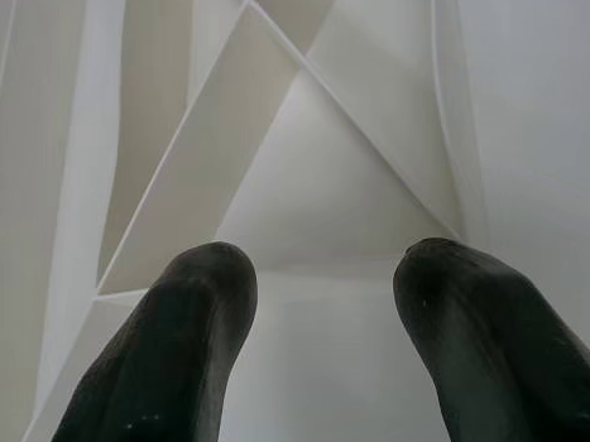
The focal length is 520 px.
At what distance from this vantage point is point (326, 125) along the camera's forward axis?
15.9 centimetres

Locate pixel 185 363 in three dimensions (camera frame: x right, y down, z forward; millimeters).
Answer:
(-13, 17, 62)

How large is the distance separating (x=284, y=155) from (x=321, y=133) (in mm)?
14

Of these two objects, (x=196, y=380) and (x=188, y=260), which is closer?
(x=196, y=380)

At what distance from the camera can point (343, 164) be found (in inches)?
5.94

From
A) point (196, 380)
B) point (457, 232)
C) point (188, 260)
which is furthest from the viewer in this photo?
point (457, 232)

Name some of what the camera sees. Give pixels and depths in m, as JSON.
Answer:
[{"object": "ribbed underside", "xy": [306, 176], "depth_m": 0.156}]

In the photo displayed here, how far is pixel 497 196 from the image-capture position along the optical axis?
0.406 ft

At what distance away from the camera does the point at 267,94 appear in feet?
0.544

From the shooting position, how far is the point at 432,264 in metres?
0.087

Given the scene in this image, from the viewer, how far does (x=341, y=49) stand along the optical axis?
16.5cm

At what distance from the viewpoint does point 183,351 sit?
6.3 centimetres

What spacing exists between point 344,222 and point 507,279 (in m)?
0.071

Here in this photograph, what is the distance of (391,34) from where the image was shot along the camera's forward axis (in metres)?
0.158

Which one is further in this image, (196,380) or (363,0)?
(363,0)

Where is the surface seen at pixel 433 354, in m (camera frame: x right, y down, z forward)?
(0.024, 0.023, 0.087)

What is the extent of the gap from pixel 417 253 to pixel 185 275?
4.3cm
